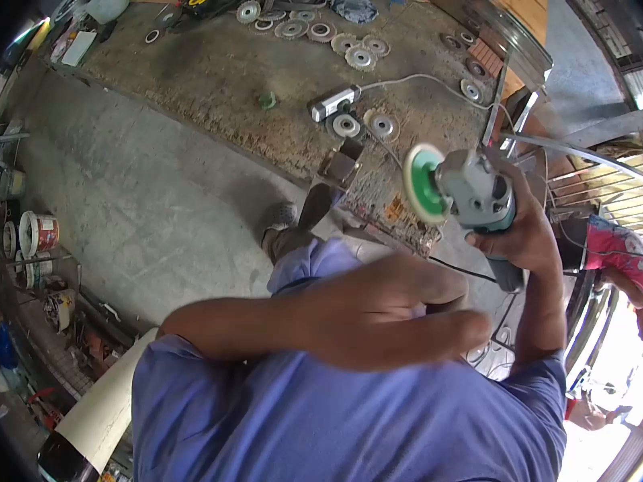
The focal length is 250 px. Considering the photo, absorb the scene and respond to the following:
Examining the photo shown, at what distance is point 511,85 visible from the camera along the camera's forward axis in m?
0.993

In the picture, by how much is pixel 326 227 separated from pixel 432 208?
1.034 metres

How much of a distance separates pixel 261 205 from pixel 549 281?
1207 millimetres

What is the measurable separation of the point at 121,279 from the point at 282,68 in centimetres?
141.9

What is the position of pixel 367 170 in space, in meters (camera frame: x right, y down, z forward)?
(0.103, -0.160, 0.537)

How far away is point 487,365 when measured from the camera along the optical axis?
1.623 m

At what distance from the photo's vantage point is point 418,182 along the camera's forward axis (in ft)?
0.862

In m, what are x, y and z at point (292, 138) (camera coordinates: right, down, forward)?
(-0.065, -0.222, 0.505)

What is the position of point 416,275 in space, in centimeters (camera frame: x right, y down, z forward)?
(5.3, 1.9, 13.1)

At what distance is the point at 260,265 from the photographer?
128.3 cm

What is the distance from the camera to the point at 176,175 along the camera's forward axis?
114.4 centimetres

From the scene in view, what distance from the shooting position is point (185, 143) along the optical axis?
44.68 inches

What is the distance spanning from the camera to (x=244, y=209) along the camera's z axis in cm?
123.0

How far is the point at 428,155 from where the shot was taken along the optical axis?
27.2 centimetres

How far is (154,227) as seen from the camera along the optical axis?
1.160 metres
